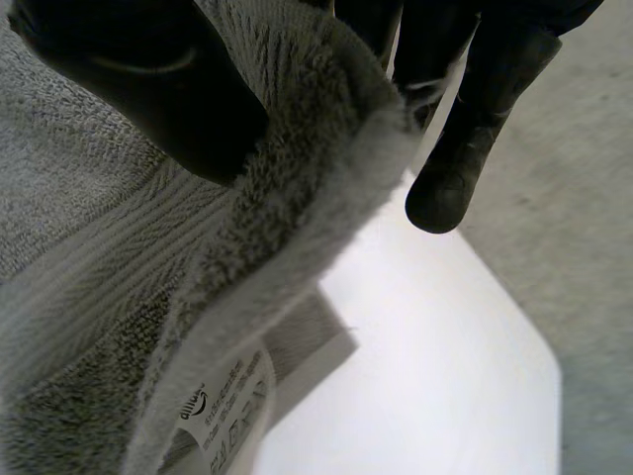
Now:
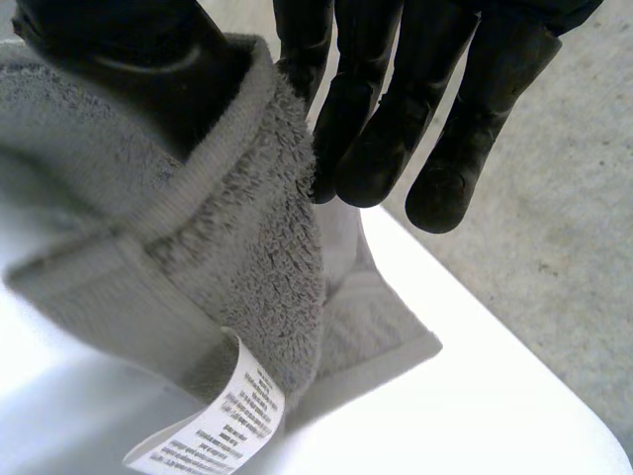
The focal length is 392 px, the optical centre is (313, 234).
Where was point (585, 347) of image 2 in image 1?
[547, 281]
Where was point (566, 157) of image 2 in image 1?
[568, 88]
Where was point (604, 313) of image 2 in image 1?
[572, 251]
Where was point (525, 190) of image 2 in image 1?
[519, 120]
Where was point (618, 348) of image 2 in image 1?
[577, 284]
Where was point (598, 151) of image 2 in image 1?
[603, 84]
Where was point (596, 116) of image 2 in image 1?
[611, 42]
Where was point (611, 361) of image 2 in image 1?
[568, 295]
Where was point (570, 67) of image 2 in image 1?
out of view
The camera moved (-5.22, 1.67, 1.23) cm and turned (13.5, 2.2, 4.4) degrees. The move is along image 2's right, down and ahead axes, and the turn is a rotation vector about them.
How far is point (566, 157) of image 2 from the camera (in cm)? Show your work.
Same point in image 1: (568, 88)
Lens distortion: small
With the camera's turn undone = (568, 88) rotated by (-13.5, -2.2, -4.4) degrees = (525, 172)
Parallax in x = 525 - 566 = -41 px
Pixels from centre = 525 - 313 = 212 px
Depth = (focal length * move right - pixels from centre * move ahead) / parallax = (392 * (-5.22) - 212 * 1.23) / (-41) = (-2046.24 - 260.76) / (-41) = -2307 / (-41) = 56.3 cm
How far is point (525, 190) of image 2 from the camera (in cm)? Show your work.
Same point in image 1: (519, 120)
Lens distortion: small
With the camera's turn undone = (519, 120) rotated by (-13.5, -2.2, -4.4) degrees = (487, 203)
Parallax in x = 487 - 525 = -38 px
Pixels from centre = 487 - 313 = 174 px
Depth = (focal length * move right - pixels from centre * move ahead) / parallax = (392 * (-5.22) - 174 * 1.23) / (-38) = (-2046.24 - 214.02) / (-38) = -2260.26 / (-38) = 59.5 cm
